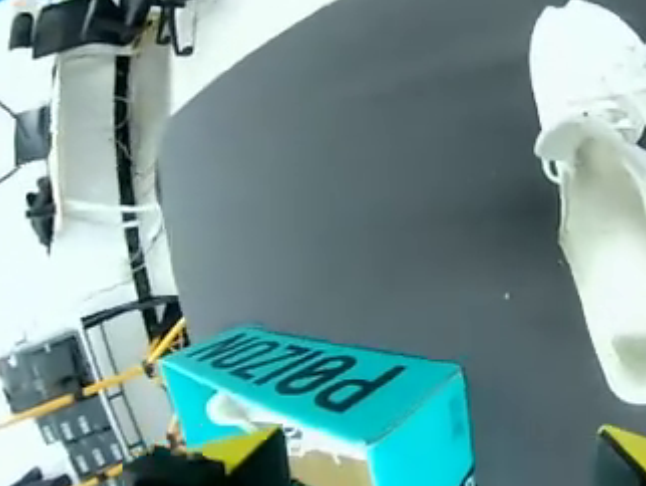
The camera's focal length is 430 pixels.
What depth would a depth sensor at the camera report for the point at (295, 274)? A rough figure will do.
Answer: 552 mm
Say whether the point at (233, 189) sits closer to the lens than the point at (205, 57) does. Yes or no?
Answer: Yes
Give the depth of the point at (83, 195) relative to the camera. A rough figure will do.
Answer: 2711 mm
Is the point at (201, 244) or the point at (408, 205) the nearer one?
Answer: The point at (408, 205)
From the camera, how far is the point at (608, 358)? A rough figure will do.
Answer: 208 mm
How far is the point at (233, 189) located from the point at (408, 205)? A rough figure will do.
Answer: 314 mm
